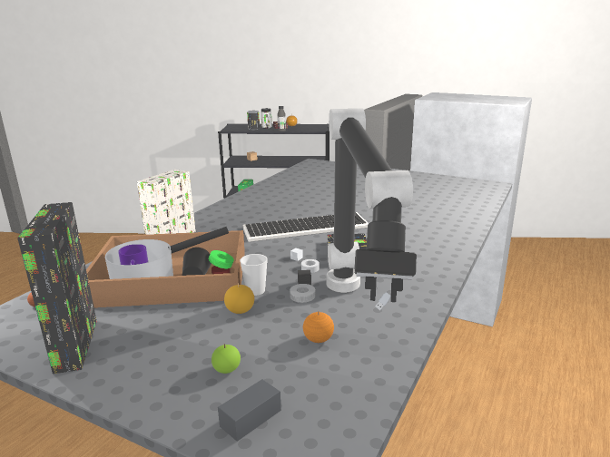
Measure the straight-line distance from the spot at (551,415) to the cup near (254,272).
1.48 m

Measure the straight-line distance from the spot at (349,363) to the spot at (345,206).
0.39 m

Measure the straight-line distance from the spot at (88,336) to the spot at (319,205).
1.07 m

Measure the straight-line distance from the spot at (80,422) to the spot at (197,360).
1.26 m

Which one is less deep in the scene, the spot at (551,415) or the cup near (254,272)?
the cup near (254,272)

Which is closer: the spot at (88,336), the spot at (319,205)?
the spot at (88,336)

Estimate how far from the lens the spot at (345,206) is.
1.25 m

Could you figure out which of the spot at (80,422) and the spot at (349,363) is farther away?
the spot at (80,422)

